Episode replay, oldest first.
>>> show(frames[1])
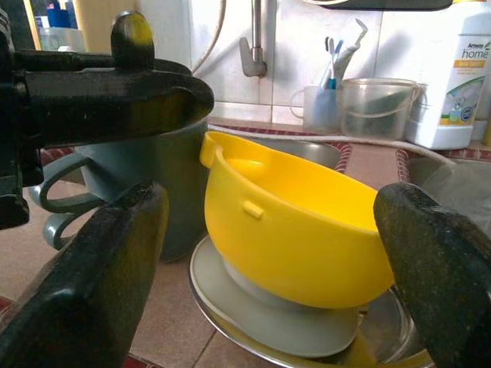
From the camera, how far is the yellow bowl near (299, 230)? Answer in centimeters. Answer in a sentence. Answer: The camera is 11.6 cm from the yellow bowl near (299, 230).
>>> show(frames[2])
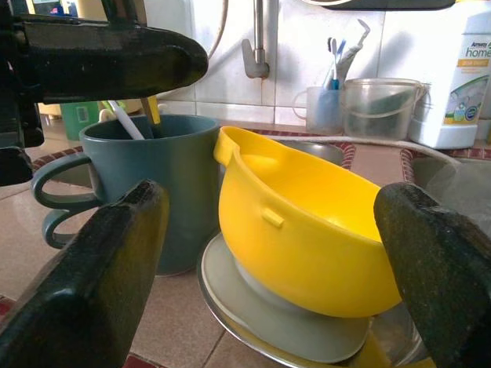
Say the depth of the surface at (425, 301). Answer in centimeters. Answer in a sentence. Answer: I'd estimate 7.3 cm.
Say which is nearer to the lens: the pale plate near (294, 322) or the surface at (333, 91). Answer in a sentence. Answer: The pale plate near (294, 322) is closer.
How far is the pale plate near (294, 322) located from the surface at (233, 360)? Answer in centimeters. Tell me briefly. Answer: Close to 3.9 cm.
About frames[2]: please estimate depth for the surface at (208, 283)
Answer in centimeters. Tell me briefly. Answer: Estimated at 16.0 cm.
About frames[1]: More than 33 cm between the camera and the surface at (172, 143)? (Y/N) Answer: N
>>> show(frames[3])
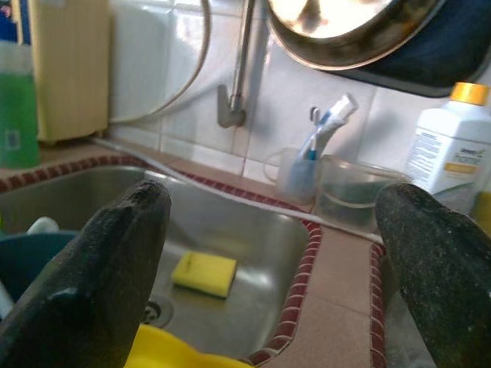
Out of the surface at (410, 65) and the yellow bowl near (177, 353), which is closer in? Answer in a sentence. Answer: The closer one is the yellow bowl near (177, 353).
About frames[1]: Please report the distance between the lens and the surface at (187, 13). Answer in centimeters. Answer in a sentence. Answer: It's 65.8 cm away.
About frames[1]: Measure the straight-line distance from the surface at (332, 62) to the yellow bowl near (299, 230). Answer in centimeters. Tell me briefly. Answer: Estimated: 46.5 cm.
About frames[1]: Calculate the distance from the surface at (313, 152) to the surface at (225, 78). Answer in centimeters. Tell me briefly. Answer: Somewhere around 26.7 cm.
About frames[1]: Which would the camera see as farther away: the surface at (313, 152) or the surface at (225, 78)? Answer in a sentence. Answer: The farther one is the surface at (225, 78).
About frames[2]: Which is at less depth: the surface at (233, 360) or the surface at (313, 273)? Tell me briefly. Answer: Going with the surface at (313, 273).
